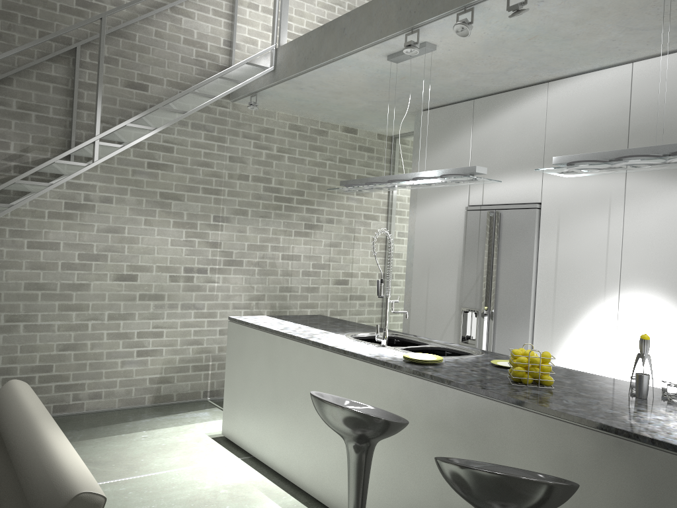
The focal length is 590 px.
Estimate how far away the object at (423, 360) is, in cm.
319.6
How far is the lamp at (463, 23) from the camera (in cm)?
336.7
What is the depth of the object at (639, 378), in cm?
261.7
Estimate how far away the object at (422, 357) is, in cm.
319.6
